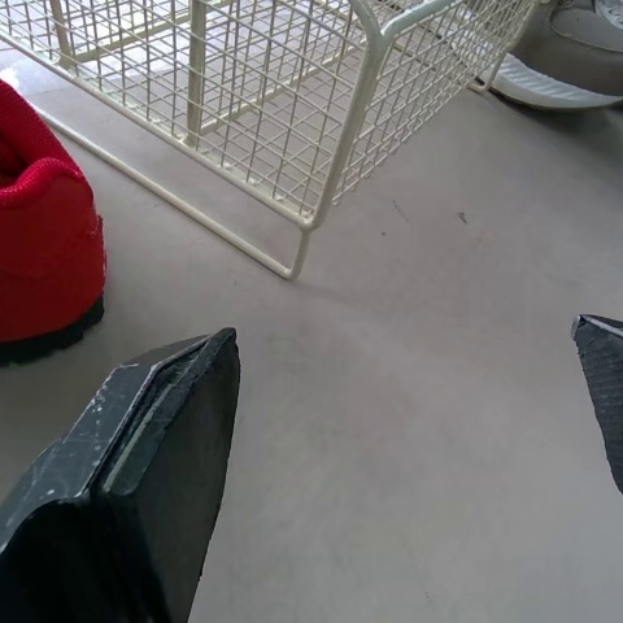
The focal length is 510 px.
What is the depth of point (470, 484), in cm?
18.1
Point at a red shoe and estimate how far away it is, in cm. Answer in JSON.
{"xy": [12, 245], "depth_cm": 12.8}
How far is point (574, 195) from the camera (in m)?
0.319
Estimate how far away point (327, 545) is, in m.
0.155
